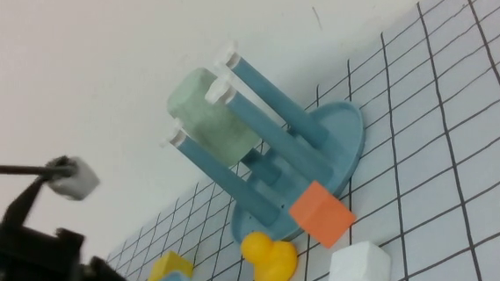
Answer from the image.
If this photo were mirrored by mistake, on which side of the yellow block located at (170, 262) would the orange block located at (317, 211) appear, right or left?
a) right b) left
b
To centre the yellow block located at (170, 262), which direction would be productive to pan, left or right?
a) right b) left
b
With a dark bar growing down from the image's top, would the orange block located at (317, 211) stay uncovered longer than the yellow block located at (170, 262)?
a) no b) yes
a
